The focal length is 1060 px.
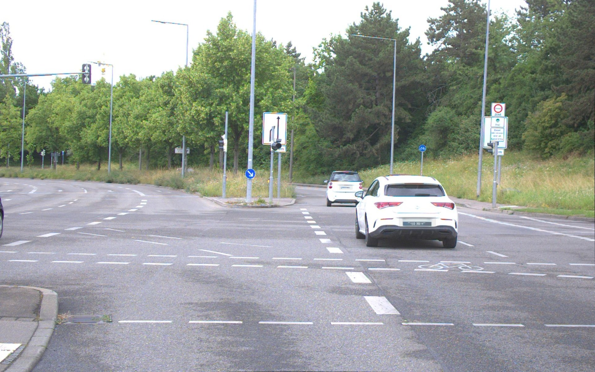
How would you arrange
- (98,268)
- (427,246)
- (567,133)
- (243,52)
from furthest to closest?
(567,133) → (243,52) → (427,246) → (98,268)

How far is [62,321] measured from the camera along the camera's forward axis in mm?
10209

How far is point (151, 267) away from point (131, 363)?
25.6ft

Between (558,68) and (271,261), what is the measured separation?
62417mm

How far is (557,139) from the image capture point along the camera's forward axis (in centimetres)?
7151

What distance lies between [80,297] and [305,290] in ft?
9.16

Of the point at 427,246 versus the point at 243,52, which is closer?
the point at 427,246

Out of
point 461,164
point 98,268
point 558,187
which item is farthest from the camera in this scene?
point 461,164

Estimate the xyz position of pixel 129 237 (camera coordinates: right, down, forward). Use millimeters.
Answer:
(-3613, 1201, 23112)

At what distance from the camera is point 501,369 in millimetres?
8139

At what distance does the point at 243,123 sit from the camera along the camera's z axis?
6361 cm

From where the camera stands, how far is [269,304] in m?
11.7

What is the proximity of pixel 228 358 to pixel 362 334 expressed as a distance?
5.65 feet

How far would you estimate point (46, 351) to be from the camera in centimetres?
860

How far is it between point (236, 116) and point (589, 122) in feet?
98.0

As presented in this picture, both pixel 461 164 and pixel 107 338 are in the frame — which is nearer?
pixel 107 338

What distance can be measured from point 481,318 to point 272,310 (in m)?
2.20

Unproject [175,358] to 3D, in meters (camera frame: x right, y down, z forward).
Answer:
(-0.96, 1.40, 8.49)

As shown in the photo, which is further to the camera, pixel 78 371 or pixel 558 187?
pixel 558 187

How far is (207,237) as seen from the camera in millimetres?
23544

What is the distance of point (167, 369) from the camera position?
26.3ft

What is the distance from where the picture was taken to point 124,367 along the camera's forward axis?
8.06 meters

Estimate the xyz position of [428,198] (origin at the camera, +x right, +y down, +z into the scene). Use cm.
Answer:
(252, 30, 2008)
